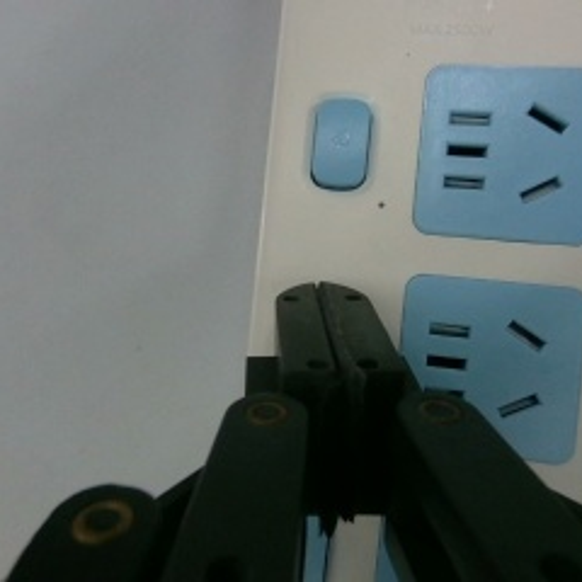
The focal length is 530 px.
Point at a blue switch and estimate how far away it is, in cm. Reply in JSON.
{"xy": [340, 144], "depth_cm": 10.8}
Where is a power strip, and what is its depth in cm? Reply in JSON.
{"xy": [442, 156], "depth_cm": 10.5}
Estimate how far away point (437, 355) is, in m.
0.104
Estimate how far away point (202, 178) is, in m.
0.145
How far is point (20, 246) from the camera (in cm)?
15.5
